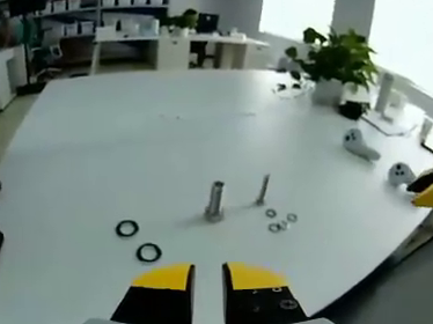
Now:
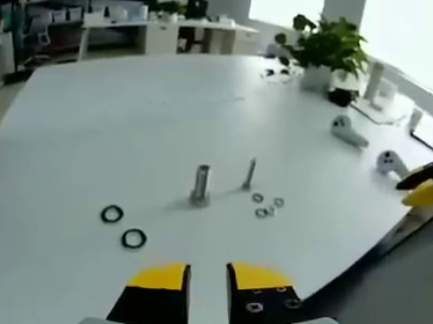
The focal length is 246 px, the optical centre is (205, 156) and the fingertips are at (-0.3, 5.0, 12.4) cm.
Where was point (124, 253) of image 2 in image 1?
[139, 267]
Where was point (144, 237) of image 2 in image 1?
[159, 251]
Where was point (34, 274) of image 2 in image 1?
[47, 285]
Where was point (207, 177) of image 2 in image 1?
[222, 193]
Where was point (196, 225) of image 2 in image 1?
[211, 240]
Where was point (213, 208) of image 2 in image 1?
[227, 223]
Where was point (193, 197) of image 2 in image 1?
[208, 212]
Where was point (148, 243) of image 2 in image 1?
[163, 257]
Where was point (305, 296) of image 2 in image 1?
[317, 309]
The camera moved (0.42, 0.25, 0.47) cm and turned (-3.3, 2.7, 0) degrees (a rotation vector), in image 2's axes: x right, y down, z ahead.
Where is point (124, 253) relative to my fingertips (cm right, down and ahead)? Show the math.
In image 1: (139, 267)
Lens distortion: too large to triangulate
Depth by eye ≈ 29.2 cm
Right of the camera ≈ -10.6 cm
Down from the camera ≈ 12.8 cm
Offset = (right, down, depth) − fingertips = (-10.6, 12.8, 29.2) − (-0.3, 5.0, 12.4) = (-10.3, 7.8, 16.8) cm
Between the fingers? no
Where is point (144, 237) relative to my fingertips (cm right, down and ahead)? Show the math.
In image 1: (159, 251)
Lens distortion: small
Without the rotation = (159, 251) rotated by (3.3, -2.7, 0) degrees = (148, 236)
Shift in x = 148 − 144 = 4 px, too small to triangulate
Depth by eye ≈ 31.8 cm
Right of the camera ≈ -8.3 cm
Down from the camera ≈ 11.1 cm
Offset = (right, down, depth) − fingertips = (-8.3, 11.1, 31.8) − (-0.3, 5.0, 12.4) = (-8.0, 6.1, 19.4) cm
Between the fingers? no
